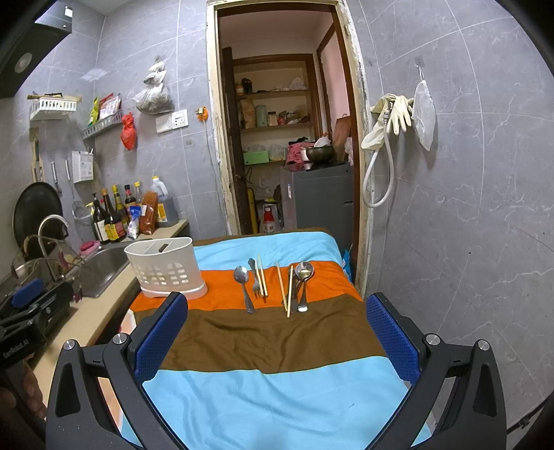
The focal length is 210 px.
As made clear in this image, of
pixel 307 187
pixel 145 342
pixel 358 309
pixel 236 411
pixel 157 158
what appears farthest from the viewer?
pixel 307 187

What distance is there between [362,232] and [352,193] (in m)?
0.394

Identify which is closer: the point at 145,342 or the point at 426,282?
the point at 145,342

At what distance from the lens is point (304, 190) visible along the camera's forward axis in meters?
1.361

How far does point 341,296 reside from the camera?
1.321 feet

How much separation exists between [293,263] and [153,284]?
1.151 feet

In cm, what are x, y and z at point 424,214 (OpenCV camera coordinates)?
(62.0, -6.9, 72.3)

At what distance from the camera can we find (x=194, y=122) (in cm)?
85.3

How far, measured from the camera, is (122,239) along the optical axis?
84.3cm

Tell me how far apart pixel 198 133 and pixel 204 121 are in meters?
0.063

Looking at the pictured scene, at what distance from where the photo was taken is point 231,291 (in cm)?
45.8

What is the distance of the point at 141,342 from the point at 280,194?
1.844 m

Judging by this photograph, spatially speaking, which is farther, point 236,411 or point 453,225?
point 453,225

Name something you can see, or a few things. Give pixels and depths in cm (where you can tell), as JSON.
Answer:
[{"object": "white slotted utensil caddy", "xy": [166, 268], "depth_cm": 40.2}, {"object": "tiled wall", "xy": [467, 207]}, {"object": "spoon", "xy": [242, 280], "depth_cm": 49.1}, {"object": "doorway", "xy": [284, 138], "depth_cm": 214.7}]

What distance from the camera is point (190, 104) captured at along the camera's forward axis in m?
0.817

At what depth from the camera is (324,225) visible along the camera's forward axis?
1.479 m

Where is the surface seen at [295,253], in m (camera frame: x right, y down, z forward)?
(0.057, 0.061, 0.581)

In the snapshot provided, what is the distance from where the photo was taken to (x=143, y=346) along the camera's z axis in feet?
0.200
